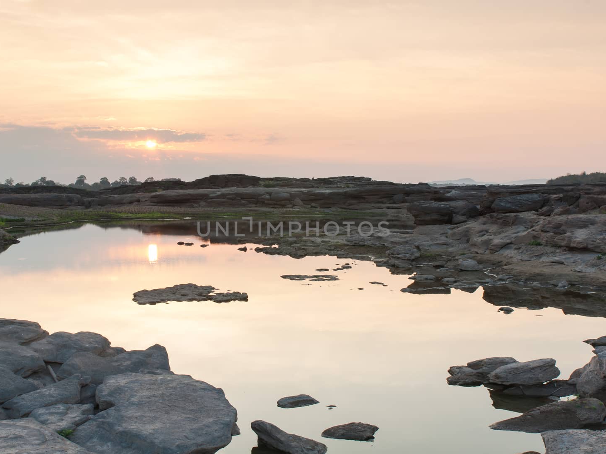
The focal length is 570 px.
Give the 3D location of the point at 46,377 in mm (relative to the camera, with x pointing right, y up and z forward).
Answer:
(-3875, -2282, 8567)

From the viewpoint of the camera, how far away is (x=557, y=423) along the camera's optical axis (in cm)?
767

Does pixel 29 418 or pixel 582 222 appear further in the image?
pixel 582 222

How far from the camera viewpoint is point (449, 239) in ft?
92.1

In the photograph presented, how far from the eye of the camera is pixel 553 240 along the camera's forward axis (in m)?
21.0

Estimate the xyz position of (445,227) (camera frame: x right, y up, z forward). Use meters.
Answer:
(8.12, 0.00, 32.82)

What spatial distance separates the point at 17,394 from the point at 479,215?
28449 millimetres

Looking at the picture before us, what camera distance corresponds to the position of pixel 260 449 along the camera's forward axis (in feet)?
23.4

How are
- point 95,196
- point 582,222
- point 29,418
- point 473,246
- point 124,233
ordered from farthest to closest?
point 95,196 → point 124,233 → point 473,246 → point 582,222 → point 29,418

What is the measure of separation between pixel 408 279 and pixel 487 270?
10.3 ft

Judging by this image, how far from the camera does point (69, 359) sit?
28.5 feet

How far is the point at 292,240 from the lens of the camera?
31.7 meters

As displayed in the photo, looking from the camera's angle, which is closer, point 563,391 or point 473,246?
point 563,391

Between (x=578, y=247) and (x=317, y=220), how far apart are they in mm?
32271

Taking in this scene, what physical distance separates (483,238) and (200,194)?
48.0 meters

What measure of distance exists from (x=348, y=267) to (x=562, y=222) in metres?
8.06

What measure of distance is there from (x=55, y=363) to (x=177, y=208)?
55.9 m

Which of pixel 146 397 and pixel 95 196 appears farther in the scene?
pixel 95 196

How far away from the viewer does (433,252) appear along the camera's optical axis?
25524 mm

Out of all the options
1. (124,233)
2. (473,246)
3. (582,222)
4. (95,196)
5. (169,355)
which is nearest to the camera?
(169,355)

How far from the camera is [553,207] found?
89.5 feet

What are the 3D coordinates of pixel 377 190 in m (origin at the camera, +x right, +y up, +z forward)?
(8.33, 4.08, 64.17)

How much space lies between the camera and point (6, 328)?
32.5ft
